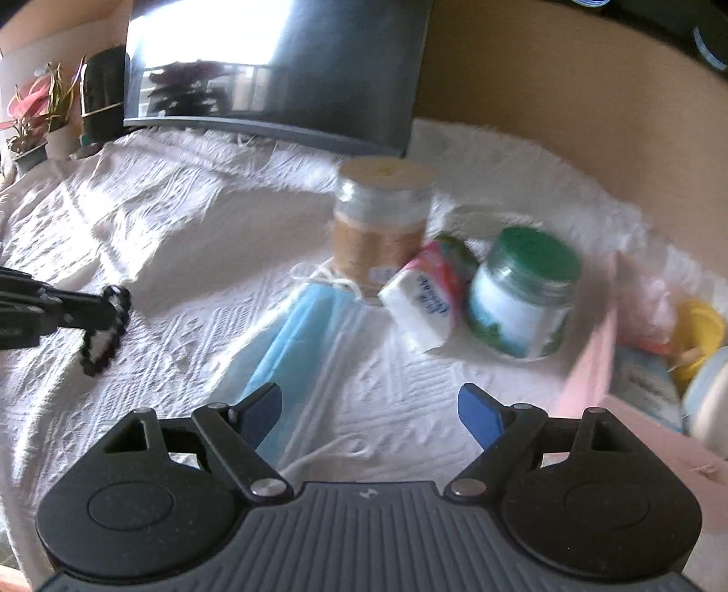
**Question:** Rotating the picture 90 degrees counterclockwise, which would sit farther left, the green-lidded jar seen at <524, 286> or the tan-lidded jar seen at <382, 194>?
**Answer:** the tan-lidded jar

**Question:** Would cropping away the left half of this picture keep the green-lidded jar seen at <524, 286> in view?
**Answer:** yes

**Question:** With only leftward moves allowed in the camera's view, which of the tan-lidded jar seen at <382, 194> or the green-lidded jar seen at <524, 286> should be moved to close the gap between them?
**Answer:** the green-lidded jar

